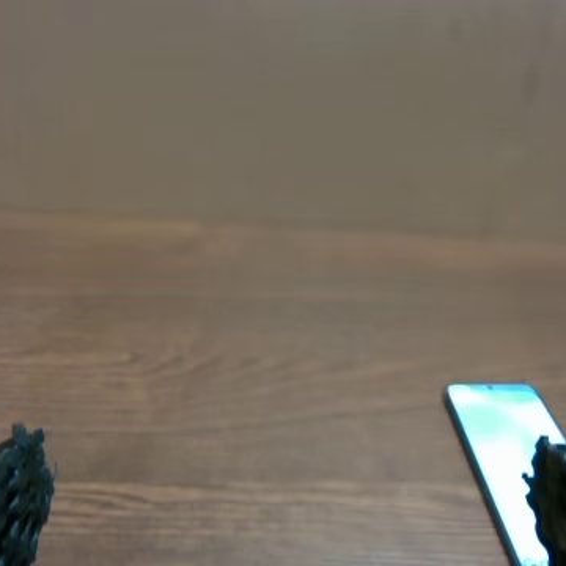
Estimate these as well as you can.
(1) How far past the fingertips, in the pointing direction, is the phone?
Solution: ~9 in.
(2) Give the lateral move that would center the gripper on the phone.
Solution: Right by 6 in.
